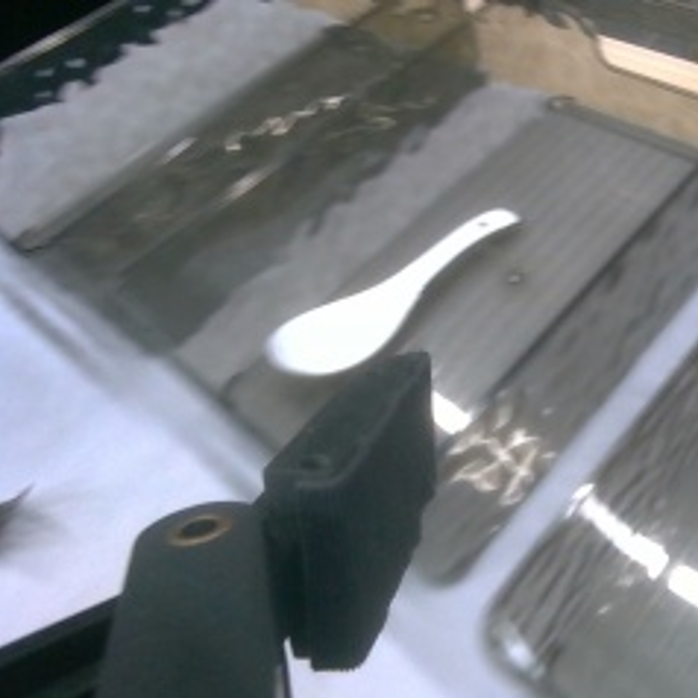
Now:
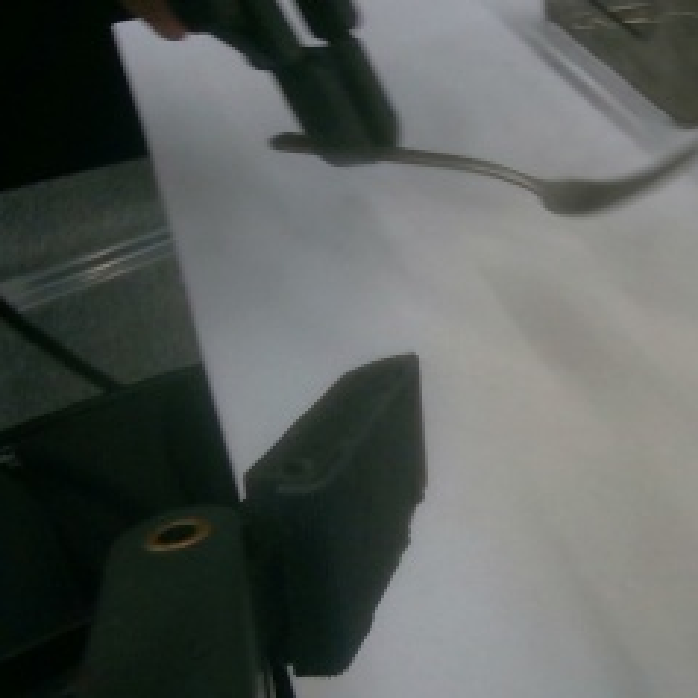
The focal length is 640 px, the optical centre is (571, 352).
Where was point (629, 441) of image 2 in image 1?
out of view
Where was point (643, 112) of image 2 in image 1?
[116, 347]
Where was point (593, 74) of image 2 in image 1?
[66, 312]
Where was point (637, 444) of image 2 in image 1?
out of view
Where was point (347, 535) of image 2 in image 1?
on the gripper
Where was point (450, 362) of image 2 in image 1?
out of view
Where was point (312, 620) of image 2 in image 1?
on the gripper
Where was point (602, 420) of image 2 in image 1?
out of view
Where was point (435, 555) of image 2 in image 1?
out of view
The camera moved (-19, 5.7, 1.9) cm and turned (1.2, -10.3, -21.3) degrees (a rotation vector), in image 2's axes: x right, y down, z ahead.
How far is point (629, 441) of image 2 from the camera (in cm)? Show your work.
Same point in image 1: out of view, so can't triangulate
Depth ≈ 21.6 cm
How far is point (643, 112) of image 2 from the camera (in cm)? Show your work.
Same point in image 1: (116, 347)
Lens distortion: small
Without the rotation = (116, 347) rotated by (-1.2, 10.3, 21.3) degrees = (296, 231)
Disparity in x = 296 − 643 = -347 px
Pixels from centre = 296 − 571 = -275 px
Depth = (focal length × move right − pixels from centre × move ahead) ÷ disparity = (640 × (-19) − (-275) × 1.9) ÷ (-347) = (-12160 − (-522.5)) ÷ (-347) = -11637.5 ÷ (-347) = 33.5 cm
